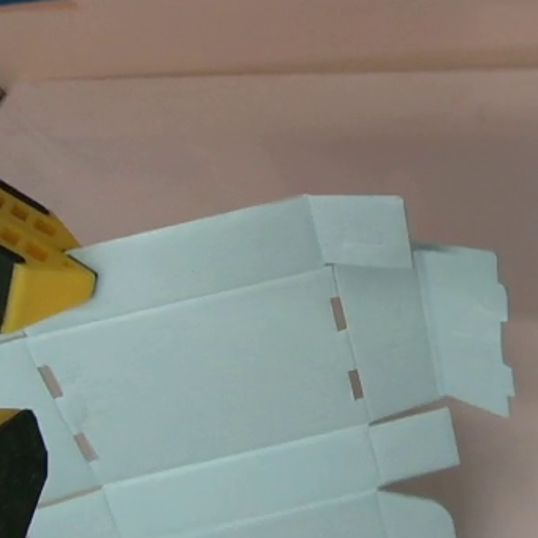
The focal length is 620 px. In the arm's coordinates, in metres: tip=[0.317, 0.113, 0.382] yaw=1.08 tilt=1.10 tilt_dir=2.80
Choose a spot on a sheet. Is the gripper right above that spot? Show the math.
Sheet: pixel (231, 378)
Going straight down, the gripper lands: below the picture
Gap right in the picture: about -0.108 m
Gap up in the picture: about 0.084 m
Picture right, in the arm's axes = (cos(yaw), sin(yaw)) = (cos(1.08), sin(1.08)) = (0.471, 0.882)
Picture up, in the arm's axes = (-sin(yaw), cos(yaw)) = (-0.882, 0.471)
Move = gap right * picture right + gap up * picture up = -0.108 * (0.471, 0.882) + 0.084 * (-0.882, 0.471) = (-0.125, -0.056) m
New position = tip + move = (0.317, 0.113) + (-0.125, -0.056) = (0.192, 0.057) m
Length of the move = sqrt((-0.125)^2 + (-0.056)^2) = 0.137 m
Lined up (within 0.02 m)? 0.137 >= 0.02, so no
